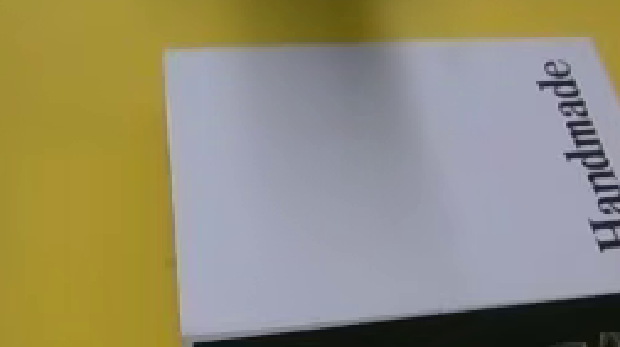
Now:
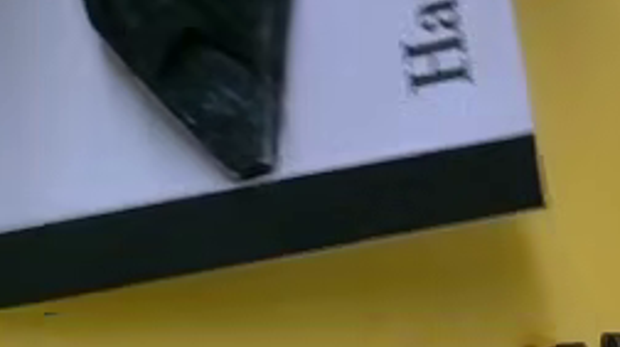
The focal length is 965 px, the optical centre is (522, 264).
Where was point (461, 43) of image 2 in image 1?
moved
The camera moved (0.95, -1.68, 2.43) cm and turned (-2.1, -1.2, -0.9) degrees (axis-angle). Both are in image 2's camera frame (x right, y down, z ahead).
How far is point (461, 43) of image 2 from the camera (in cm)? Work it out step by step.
In image 1: it moved, so can't triangulate
Depth by eye ~ 13.0 cm
